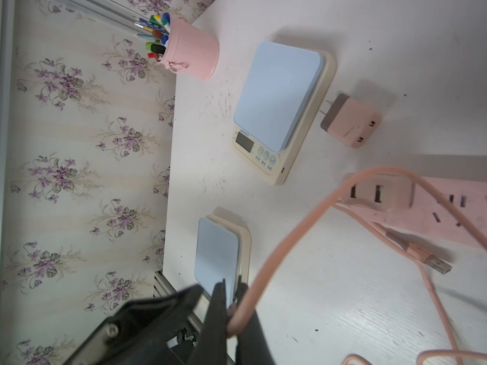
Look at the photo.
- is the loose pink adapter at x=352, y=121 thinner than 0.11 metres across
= Yes
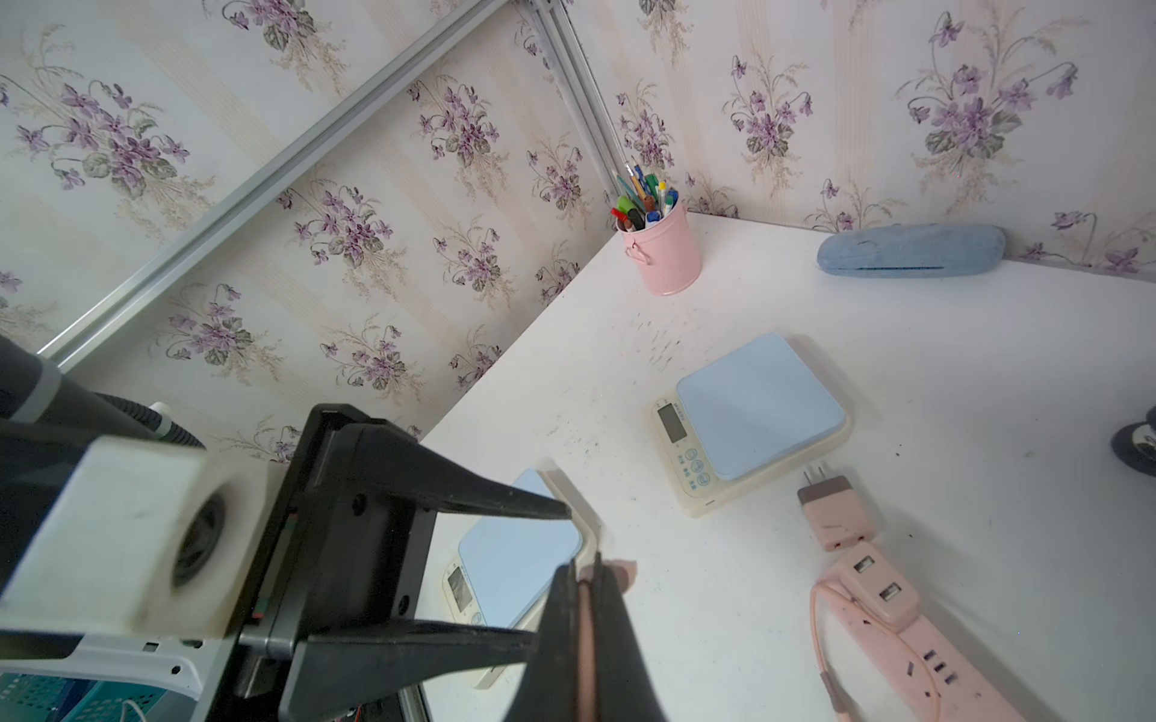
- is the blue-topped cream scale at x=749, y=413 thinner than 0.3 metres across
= Yes
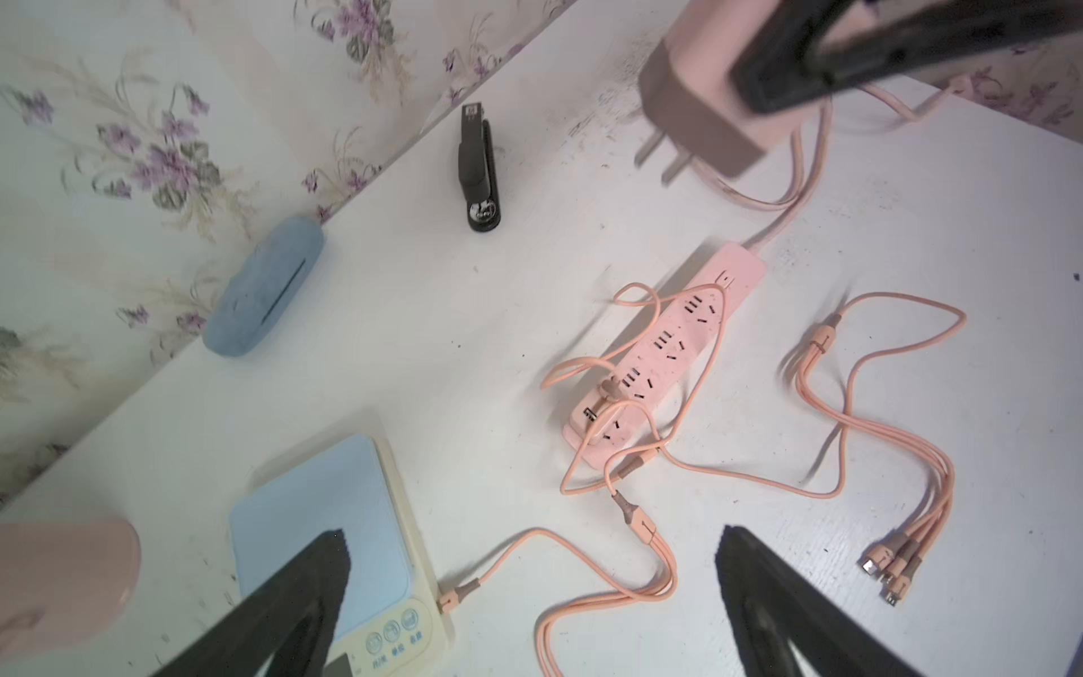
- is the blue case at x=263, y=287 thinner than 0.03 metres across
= No
